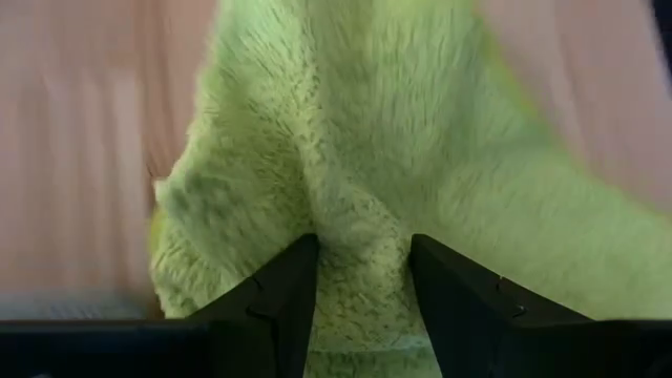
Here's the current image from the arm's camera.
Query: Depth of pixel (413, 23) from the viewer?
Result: The depth is 11.8 centimetres.
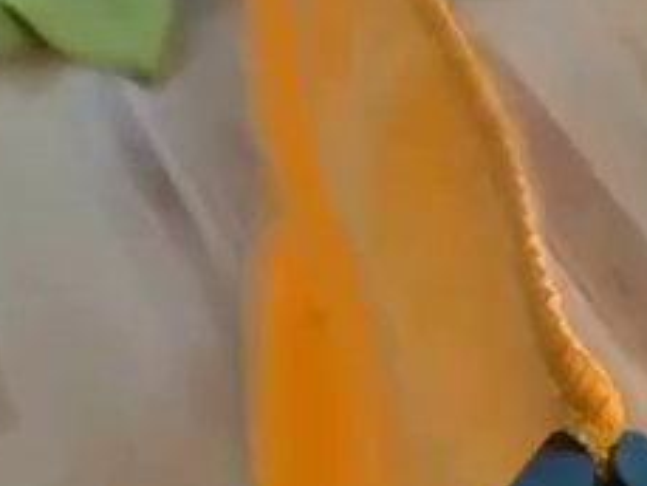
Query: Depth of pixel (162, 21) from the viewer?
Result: The depth is 48.7 centimetres.
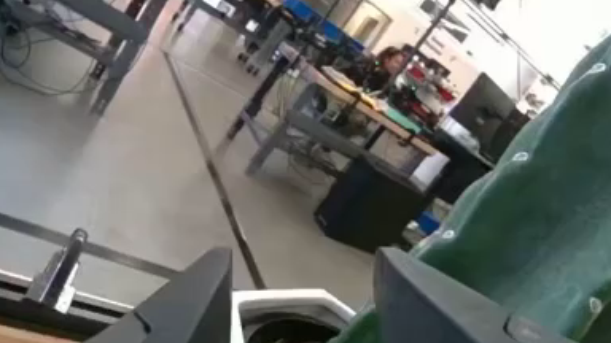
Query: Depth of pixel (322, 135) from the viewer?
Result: The depth is 336.5 centimetres.
